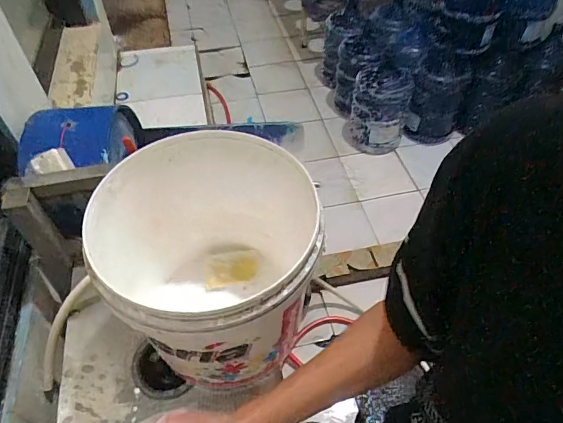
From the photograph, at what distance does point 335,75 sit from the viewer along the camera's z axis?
2.256 m

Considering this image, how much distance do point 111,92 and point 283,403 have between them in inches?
78.41

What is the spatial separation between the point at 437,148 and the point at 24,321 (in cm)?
186.5

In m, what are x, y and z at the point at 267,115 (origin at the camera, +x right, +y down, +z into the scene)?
(-0.084, -0.584, 2.584)

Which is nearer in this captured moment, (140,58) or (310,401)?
(310,401)

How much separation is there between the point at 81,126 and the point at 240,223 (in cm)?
40.8

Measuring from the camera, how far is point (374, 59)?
201.6cm

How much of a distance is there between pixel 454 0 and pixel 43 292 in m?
1.840

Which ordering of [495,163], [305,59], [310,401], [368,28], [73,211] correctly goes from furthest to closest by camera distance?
[305,59]
[368,28]
[495,163]
[73,211]
[310,401]

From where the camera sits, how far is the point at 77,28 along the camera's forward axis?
1831 millimetres

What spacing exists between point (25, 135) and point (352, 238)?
1343 millimetres

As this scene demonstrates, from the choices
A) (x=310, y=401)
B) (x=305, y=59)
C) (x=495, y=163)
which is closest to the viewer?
(x=310, y=401)

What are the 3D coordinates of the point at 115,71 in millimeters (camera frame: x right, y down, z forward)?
(-857, -721, 2192)

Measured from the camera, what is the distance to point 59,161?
2.706 ft

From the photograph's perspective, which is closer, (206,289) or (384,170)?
(206,289)

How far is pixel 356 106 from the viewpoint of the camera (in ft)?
6.478

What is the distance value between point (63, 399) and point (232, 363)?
1.049 feet

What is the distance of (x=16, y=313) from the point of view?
2.739 ft

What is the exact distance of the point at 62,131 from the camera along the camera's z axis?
2.881ft

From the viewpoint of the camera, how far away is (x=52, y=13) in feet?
5.724

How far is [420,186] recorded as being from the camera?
1956 mm

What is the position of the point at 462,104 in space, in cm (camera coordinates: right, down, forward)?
(85.5, -50.7, 201.5)

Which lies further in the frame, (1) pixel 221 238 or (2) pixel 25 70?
(2) pixel 25 70
